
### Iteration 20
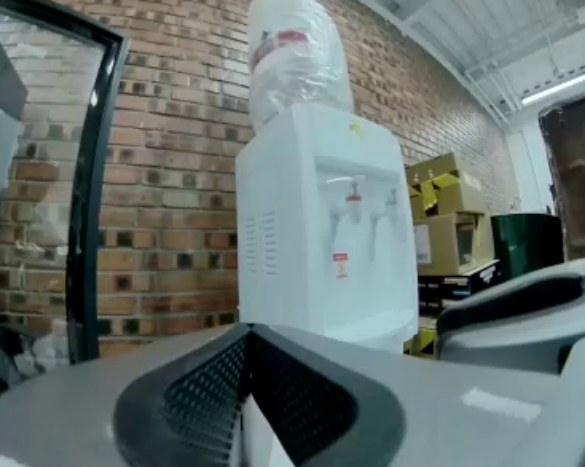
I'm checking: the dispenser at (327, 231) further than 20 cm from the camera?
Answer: Yes

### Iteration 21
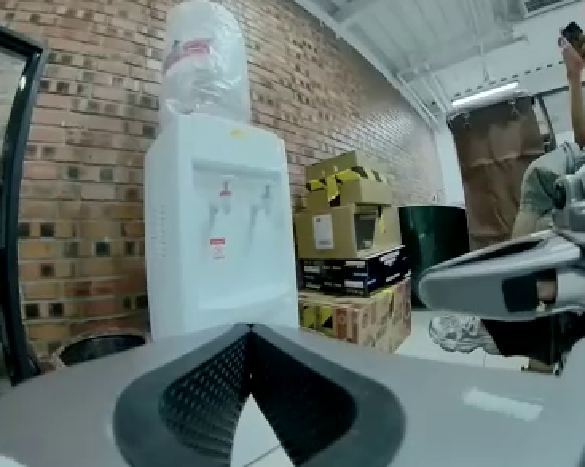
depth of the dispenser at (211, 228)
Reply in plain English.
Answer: From the lens, the dispenser at (211, 228) is about 46.9 cm away.
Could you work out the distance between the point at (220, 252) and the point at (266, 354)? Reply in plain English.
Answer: The real-world distance between the point at (220, 252) and the point at (266, 354) is approximately 41.1 cm.
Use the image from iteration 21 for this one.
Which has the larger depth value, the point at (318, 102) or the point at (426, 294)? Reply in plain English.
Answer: Of the point at (318, 102) and the point at (426, 294), the camera is farther from the point at (318, 102).
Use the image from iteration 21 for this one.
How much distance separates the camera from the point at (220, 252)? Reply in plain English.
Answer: The point at (220, 252) is at a depth of 48.4 cm.
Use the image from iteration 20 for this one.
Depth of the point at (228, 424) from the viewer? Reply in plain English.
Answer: The z-distance from the camera to the point at (228, 424) is 9.0 cm.
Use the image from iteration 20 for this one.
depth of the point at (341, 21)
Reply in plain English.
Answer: The z-distance from the camera to the point at (341, 21) is 124.7 cm.
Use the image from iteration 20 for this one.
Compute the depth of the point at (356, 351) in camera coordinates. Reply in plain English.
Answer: From the look of it, the point at (356, 351) is 8.5 cm from the camera.
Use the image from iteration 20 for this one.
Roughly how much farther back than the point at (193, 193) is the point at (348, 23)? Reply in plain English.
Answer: How much farther the point at (348, 23) is than the point at (193, 193) from the camera: 62.7 cm.
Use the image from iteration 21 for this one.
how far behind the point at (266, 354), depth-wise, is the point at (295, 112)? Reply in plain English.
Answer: The extra depth of the point at (295, 112) over the point at (266, 354) is 123.5 cm.
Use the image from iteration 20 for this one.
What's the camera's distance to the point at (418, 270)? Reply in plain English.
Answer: Measured from the camera, the point at (418, 270) is 96.7 cm away.
